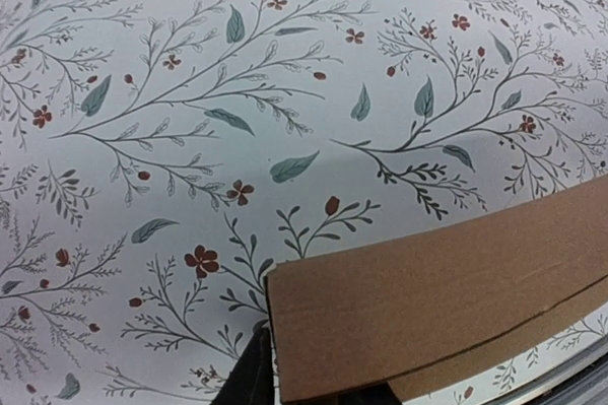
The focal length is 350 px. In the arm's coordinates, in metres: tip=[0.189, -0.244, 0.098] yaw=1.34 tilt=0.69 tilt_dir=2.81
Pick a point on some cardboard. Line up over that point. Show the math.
Cardboard: pixel (420, 312)
Going straight down, the gripper lands at: (306, 344)
Gap right in the picture ≈ 0.029 m
Gap up in the picture ≈ 0.011 m
Picture right, in the arm's axes = (cos(yaw), sin(yaw)) = (cos(1.34), sin(1.34)) = (0.229, 0.973)
Picture up, in the arm's axes = (-sin(yaw), cos(yaw)) = (-0.973, 0.229)
Move = gap right × picture right + gap up × picture up = 0.029 × (0.229, 0.973) + 0.011 × (-0.973, 0.229) = (-0.004, 0.031) m
Goal = tip + move = (0.189, -0.244) + (-0.004, 0.031) = (0.185, -0.213) m
Length of the move = √((-0.004)² + 0.031²) = 0.031 m
Lined up before the move (within 0.02 m)? 0.031 ≥ 0.02, so no
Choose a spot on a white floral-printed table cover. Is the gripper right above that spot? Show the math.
White floral-printed table cover: pixel (219, 104)
Going straight down, the gripper lands at: (306, 344)
Gap right in the picture ≈ -0.047 m
Gap up in the picture ≈ 0.120 m
Picture right, in the arm's axes = (cos(yaw), sin(yaw)) = (cos(1.34), sin(1.34)) = (0.229, 0.973)
Picture up, in the arm's axes = (-sin(yaw), cos(yaw)) = (-0.973, 0.229)
Move = gap right × picture right + gap up × picture up = -0.047 × (0.229, 0.973) + 0.120 × (-0.973, 0.229) = (-0.128, -0.018) m
Goal = tip + move = (0.189, -0.244) + (-0.128, -0.018) = (0.061, -0.262) m
Length of the move = √((-0.128)² + (-0.018)²) = 0.129 m
Lined up (within 0.02 m)? 0.129 ≥ 0.02, so no
